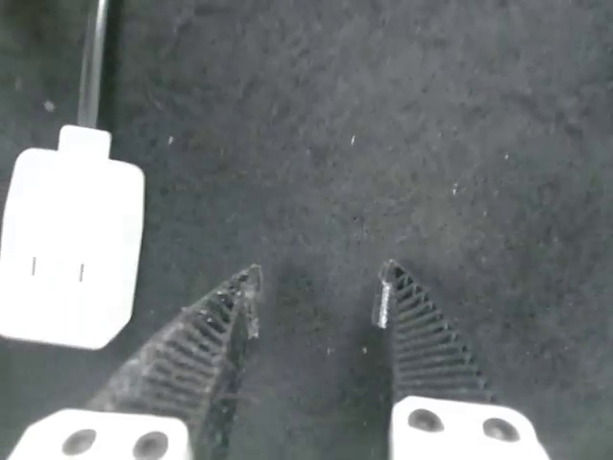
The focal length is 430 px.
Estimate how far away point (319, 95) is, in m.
0.129
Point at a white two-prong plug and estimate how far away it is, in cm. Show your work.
Location: (75, 200)
Opposite edges: (58, 344), (84, 128)
Size in pixels = sqrt((84 - 58)**2 + (344 - 128)**2) = 218 px
Physical size ~ 5.6 cm
Distance = focal length * physical size / size in pixels = 430 * 5.6 / 218 = 11.0 cm
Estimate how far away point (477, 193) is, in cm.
13.5
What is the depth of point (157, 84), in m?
0.126
